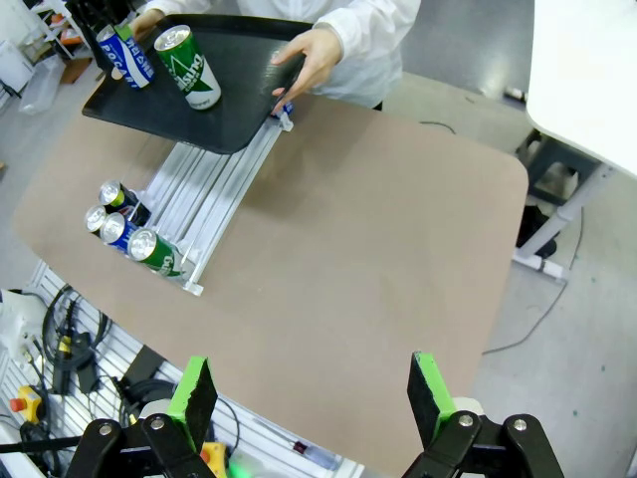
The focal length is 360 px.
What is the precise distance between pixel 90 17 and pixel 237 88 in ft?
0.928

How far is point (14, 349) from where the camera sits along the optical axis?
686 millimetres

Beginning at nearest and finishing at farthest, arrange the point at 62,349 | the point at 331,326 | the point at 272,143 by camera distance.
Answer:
the point at 331,326 → the point at 272,143 → the point at 62,349

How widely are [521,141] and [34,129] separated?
3560 mm

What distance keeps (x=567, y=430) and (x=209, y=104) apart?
1.695 metres

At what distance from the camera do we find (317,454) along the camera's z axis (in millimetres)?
613

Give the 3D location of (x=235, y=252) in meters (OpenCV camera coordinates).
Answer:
(-0.146, 0.008, 0.622)

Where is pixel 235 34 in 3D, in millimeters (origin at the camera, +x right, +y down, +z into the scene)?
(-151, -385, 564)

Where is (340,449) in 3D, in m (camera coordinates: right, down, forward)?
(0.033, 0.304, 0.488)

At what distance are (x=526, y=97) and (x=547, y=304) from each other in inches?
45.57

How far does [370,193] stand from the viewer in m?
0.623

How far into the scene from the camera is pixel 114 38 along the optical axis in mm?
436

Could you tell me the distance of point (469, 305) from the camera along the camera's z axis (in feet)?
1.753

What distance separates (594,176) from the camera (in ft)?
2.533

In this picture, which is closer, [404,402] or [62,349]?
[404,402]

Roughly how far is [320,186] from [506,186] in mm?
339

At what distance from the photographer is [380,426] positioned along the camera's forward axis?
0.492 metres

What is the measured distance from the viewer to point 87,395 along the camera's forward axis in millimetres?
715

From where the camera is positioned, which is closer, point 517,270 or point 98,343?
point 98,343

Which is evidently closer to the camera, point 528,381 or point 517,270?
point 528,381

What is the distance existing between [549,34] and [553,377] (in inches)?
50.85

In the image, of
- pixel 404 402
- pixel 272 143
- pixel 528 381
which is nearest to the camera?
pixel 404 402

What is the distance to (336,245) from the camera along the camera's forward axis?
600 millimetres
